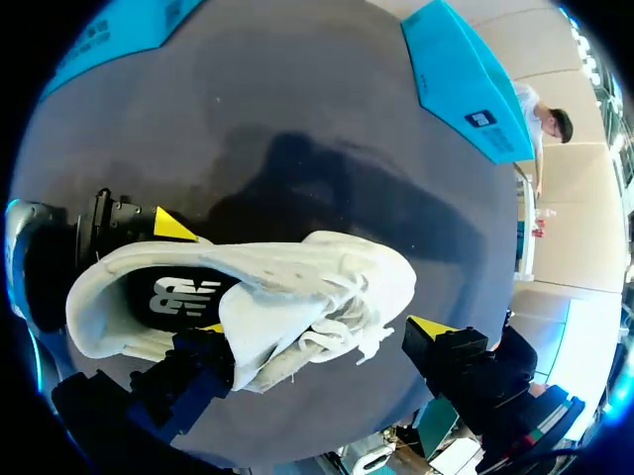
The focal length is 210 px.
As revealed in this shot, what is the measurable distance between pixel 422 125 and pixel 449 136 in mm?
87

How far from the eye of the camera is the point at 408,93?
0.26 meters

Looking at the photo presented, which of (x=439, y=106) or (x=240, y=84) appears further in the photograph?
(x=439, y=106)

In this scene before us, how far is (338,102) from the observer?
0.21 meters

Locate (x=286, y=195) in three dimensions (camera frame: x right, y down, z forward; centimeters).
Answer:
(-4.3, -4.6, 19.5)

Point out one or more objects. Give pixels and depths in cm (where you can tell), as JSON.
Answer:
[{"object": "laces", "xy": [342, 298]}, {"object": "dark insole", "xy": [183, 295], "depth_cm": 12.4}]

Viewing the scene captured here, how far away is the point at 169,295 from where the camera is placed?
0.12m

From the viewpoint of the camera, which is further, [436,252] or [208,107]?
[436,252]

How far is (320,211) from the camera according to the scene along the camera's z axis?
21.1cm

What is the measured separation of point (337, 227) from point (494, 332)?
773 mm

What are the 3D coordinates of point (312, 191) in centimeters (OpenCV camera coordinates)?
(-1.9, -5.2, 20.6)

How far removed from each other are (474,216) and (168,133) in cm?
51.4

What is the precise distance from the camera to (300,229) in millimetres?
204

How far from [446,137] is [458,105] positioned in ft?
0.24

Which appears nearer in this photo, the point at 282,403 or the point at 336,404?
the point at 282,403

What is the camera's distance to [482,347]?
64 millimetres

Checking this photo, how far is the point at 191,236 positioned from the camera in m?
0.13

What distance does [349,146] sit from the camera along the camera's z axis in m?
0.22
